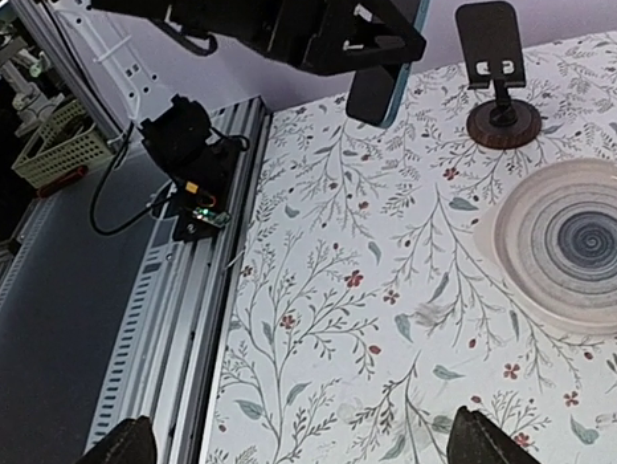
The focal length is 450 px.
Question: What distance separates the spot at (178, 24) from the small phone stand at (495, 66)?
Answer: I get 14.2 inches.

Question: From where the camera sits, does the spot at (274, 163) lie nearer than the small phone stand at (495, 66)? (yes/no)
Answer: no

Question: For this image, determine the depth of the spot at (401, 117).
Answer: I'd say 22.9 inches.

Question: Camera distance of the spot at (552, 165)?
Answer: I'd estimate 15.8 inches.

Question: Give me the depth of the spot at (141, 446).
Answer: Around 3.7 inches.

Question: Can you tell how far the spot at (223, 281) is from the camera?
Answer: 20.0 inches from the camera.

Question: Tell me the distance between the camera and the spot at (552, 340).
Answer: I'd estimate 12.7 inches.

Question: depth from camera for the spot at (178, 24)
Answer: It's roughly 9.5 inches from the lens.

